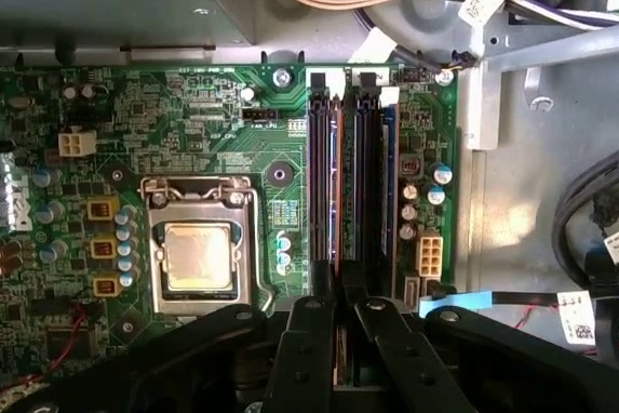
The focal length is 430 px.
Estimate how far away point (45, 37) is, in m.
0.168
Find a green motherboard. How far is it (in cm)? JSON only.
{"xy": [88, 165], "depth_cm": 19.5}
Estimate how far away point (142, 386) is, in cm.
8.1
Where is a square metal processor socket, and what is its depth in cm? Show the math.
Pixel: (198, 264)
Opposite edges: (197, 224), (197, 291)
Size in pixels = 291 - 224 = 67 px
Actual size ≈ 3.2 cm
Distance = focal length × actual size / size in pixels = 430 × 3.2 / 67 = 20.5 cm
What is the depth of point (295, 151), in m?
0.194
